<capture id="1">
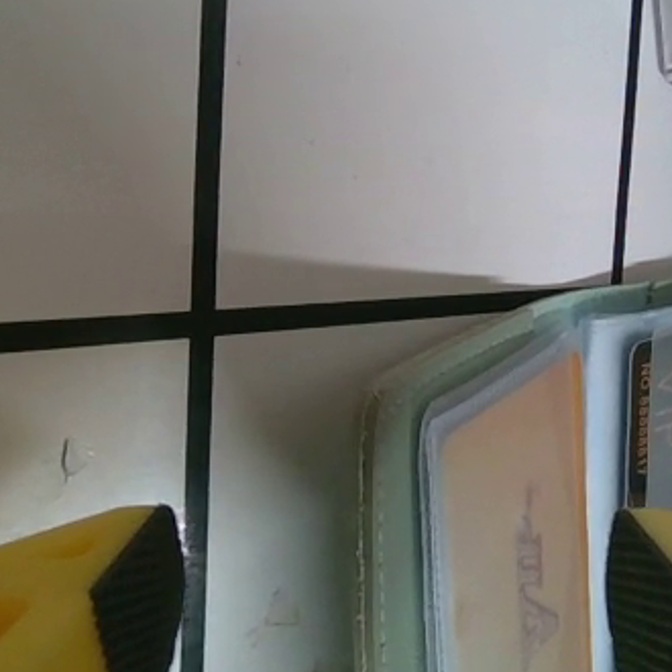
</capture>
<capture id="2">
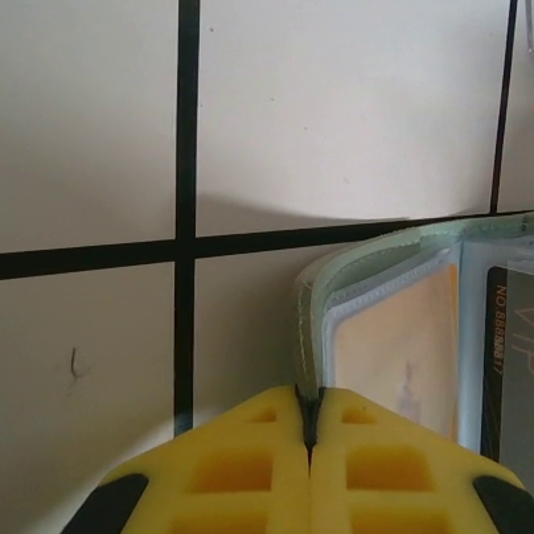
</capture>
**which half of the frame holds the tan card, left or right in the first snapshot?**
right

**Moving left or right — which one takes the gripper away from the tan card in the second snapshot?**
left

